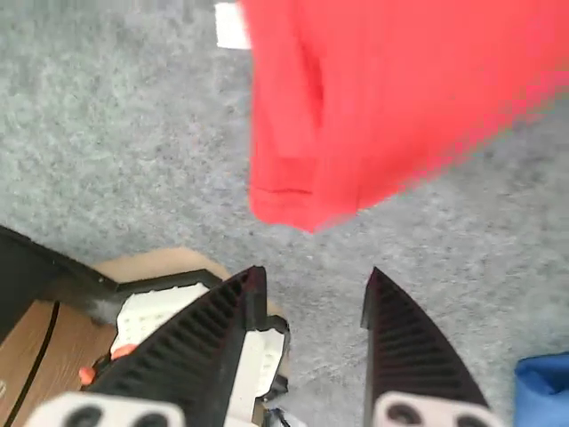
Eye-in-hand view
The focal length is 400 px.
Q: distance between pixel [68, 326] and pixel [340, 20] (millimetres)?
252
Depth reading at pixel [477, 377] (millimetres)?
260
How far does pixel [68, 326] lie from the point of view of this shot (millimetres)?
269
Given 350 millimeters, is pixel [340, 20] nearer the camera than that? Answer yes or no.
yes
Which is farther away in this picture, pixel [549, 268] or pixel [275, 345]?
pixel [275, 345]
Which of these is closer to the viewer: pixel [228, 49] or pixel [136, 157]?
pixel [228, 49]
